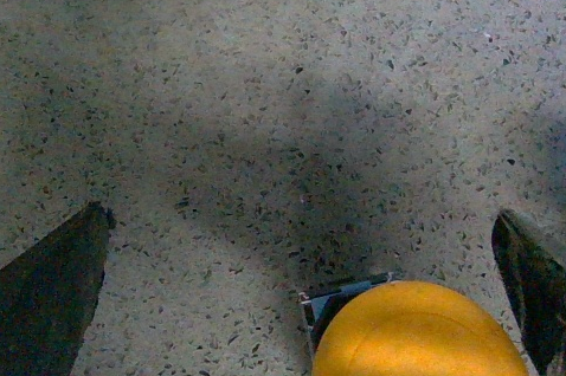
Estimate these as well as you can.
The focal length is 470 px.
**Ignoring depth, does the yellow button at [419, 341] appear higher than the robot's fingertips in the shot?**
no

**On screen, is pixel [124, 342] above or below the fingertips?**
below

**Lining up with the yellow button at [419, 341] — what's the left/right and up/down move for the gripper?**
1.9 centimetres to the right / 0.3 centimetres down

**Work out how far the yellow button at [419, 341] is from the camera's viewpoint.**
8.0 centimetres

